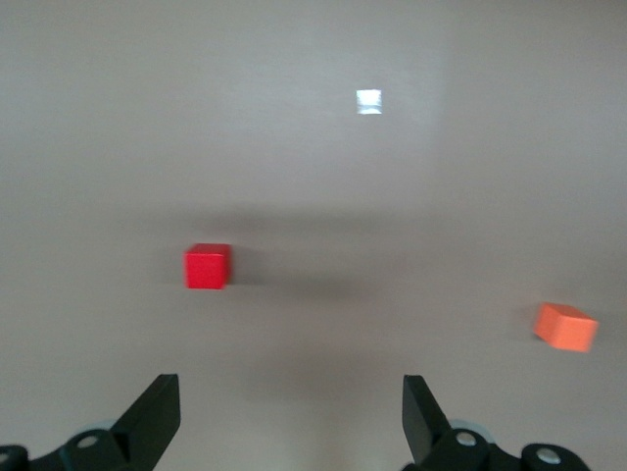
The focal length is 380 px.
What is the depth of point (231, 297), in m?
0.550
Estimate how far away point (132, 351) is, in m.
0.565
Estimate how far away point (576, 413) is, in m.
0.610
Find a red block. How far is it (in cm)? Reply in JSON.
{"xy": [208, 260], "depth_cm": 48.5}
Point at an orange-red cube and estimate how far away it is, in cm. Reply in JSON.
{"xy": [562, 326], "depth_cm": 52.4}
